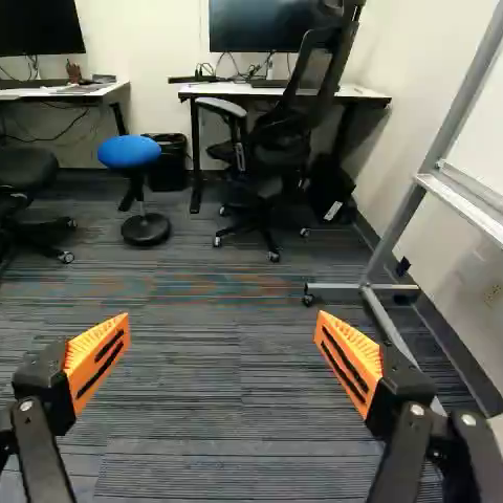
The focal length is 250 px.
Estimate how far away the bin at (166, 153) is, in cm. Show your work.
Real size ~ 45.3 cm
Edges: (166, 133), (168, 190)
Apparent size = sqrt((168 - 166)**2 + (190 - 133)**2) = 57 px
Distance = focal length * real size / apparent size = 250 * 45.3 / 57 = 198.7 cm
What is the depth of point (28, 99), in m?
1.41
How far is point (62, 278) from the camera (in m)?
1.40
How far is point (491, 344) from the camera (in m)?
0.88
